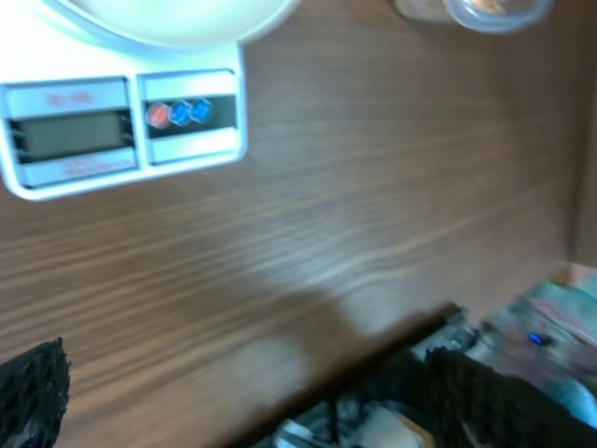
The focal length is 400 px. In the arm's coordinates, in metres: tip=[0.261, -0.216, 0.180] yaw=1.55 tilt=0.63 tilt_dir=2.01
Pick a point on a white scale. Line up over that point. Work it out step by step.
White scale: at (113, 111)
Going straight down, the gripper lands at: (86, 228)
Offset right in the picture ≈ 0.016 m
Offset up in the picture ≈ 0.071 m
Picture right, in the arm's axes = (cos(yaw), sin(yaw)) = (cos(1.55), sin(1.55)) = (0.021, 1.000)
Picture up, in the arm's axes = (-sin(yaw), cos(yaw)) = (-1.000, 0.021)
Move = offset right × picture right + offset up × picture up = 0.016 × (0.021, 1.000) + 0.071 × (-1.000, 0.021) = (-0.071, 0.017) m
Goal = tip + move = (0.261, -0.216) + (-0.071, 0.017) = (0.190, -0.199) m
Length of the move = √((-0.071)² + 0.017²) = 0.073 m
Lined up before moving (within 0.02 m)? 0.073 ≥ 0.02, so no
